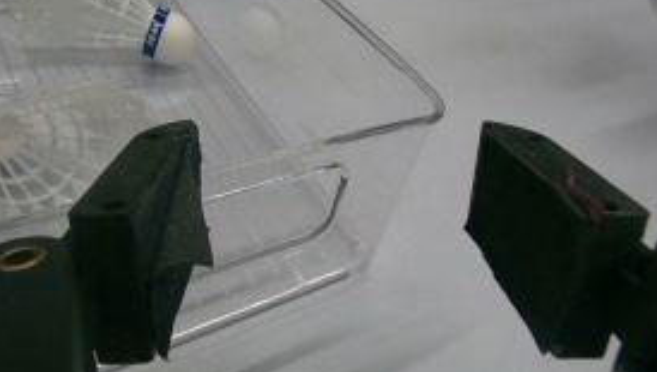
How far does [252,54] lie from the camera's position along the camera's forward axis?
0.264 m

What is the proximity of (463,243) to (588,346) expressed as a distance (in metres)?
0.148

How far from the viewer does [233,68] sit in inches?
11.27

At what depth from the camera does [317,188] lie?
5.92 inches

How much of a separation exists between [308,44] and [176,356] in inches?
5.17

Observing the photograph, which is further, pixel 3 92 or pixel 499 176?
pixel 3 92

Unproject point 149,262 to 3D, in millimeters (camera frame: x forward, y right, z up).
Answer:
(79, -28, -12)

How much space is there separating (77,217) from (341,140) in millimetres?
78

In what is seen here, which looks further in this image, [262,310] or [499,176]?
[262,310]

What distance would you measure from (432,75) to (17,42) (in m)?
0.237

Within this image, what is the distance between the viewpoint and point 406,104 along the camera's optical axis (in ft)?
0.572

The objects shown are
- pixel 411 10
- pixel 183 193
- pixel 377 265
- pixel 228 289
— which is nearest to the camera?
pixel 183 193

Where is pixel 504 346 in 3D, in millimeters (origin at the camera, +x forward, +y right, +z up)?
(198, 67, -61)

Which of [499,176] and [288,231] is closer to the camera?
[499,176]

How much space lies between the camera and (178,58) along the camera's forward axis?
26.3 centimetres

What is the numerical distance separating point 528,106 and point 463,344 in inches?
7.50

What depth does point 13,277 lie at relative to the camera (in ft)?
0.220

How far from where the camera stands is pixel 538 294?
0.291ft

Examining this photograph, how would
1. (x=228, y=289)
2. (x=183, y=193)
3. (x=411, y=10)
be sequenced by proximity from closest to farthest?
(x=183, y=193) → (x=228, y=289) → (x=411, y=10)

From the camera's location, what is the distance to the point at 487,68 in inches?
14.04

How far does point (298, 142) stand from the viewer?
25.1 cm

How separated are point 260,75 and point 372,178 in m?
0.127

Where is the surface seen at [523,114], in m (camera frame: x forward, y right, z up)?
(0.324, 0.120, 0.044)
